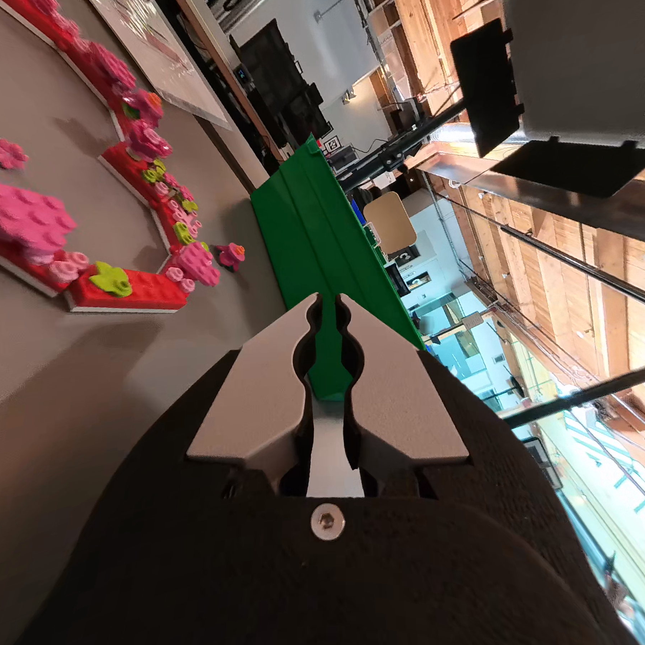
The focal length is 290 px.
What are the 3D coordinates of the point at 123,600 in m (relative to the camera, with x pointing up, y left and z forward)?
(-0.040, 0.029, 0.043)

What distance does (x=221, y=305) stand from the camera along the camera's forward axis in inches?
7.74

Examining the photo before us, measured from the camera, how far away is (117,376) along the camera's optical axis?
4.45 inches

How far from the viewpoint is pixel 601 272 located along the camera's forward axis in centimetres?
335.1

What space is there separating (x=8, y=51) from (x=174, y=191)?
85 mm

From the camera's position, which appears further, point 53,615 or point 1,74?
point 1,74

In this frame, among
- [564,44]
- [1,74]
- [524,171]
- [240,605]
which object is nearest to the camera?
[240,605]

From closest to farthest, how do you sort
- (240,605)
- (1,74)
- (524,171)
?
(240,605), (1,74), (524,171)

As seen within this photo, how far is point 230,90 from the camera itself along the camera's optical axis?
143.0 cm

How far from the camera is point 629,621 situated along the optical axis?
3.38 metres

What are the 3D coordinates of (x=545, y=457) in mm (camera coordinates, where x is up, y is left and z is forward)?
(-2023, -3348, 4246)

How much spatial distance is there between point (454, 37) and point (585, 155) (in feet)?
18.97

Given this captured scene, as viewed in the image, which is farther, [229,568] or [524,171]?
[524,171]

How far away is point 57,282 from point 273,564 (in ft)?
0.37

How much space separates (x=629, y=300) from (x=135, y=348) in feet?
18.21

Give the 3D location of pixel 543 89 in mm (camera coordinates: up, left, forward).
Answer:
(340, -322, 410)

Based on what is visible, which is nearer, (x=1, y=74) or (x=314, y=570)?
(x=314, y=570)

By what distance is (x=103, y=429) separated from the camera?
10.0 centimetres

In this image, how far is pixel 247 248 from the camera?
28.0 centimetres

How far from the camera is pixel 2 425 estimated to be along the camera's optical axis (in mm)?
80

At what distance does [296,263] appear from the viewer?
29.6 centimetres

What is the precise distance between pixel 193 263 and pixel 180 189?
0.06 meters

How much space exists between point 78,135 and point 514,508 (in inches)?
9.27
